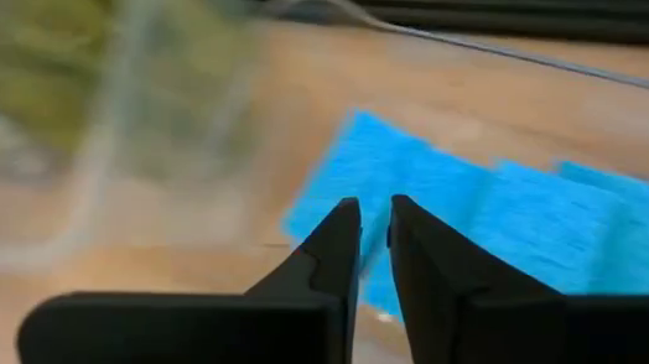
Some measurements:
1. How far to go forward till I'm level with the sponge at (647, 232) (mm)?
71 millimeters more.
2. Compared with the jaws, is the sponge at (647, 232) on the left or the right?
Right, as far as I can tell.
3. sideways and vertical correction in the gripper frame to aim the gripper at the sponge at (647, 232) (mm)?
Move the gripper 145 millimeters right and 54 millimeters down.
